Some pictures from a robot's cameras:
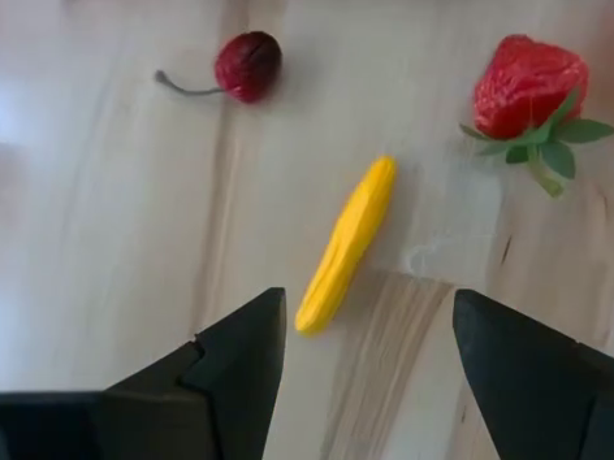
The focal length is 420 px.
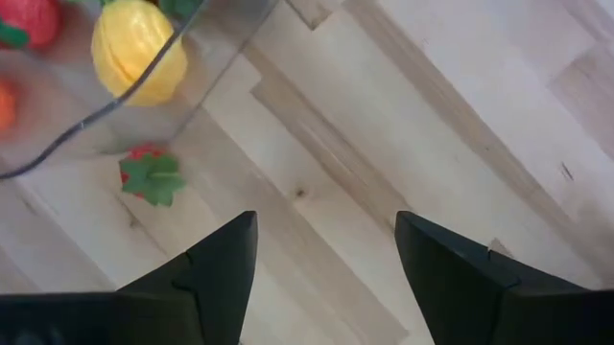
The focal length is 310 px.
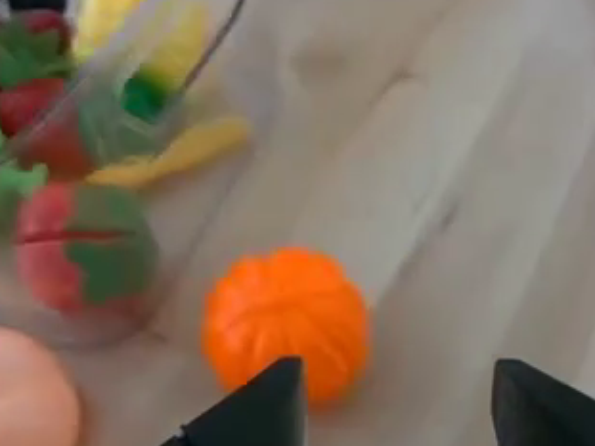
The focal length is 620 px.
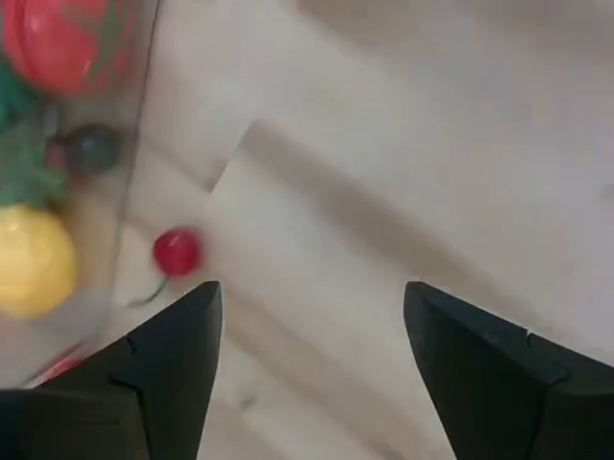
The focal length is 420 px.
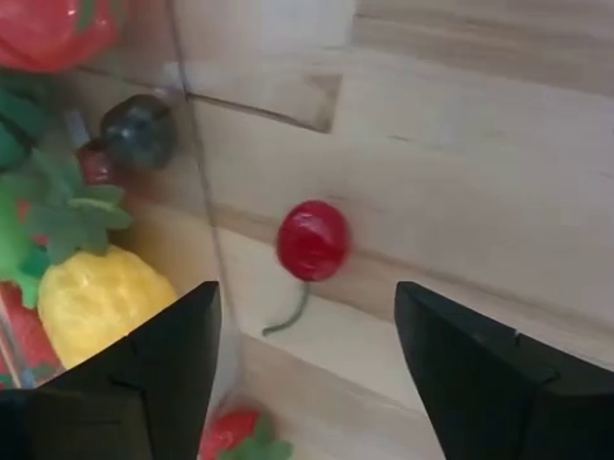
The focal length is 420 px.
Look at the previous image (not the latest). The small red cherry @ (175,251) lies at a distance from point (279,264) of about 4.8 centimeters.
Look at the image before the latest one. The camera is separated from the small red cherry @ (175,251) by 19.0 centimeters.
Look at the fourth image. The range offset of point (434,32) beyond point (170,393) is 9.3 centimeters.
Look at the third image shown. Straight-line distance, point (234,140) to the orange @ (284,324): 10.4 centimeters.
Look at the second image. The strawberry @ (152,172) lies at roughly 19.0 centimeters from the camera.
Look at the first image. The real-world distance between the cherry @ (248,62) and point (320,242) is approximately 6.5 centimeters.
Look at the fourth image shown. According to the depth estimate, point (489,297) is 16.9 centimeters from the camera.
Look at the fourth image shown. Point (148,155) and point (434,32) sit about 14.1 centimeters from each other.
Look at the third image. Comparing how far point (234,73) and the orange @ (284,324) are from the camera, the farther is point (234,73).
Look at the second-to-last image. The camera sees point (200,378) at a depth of 8.3 centimeters.
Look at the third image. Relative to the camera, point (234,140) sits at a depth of 25.9 centimeters.
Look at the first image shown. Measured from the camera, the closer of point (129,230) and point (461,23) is point (461,23).
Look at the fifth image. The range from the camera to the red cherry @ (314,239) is 12.5 centimeters.
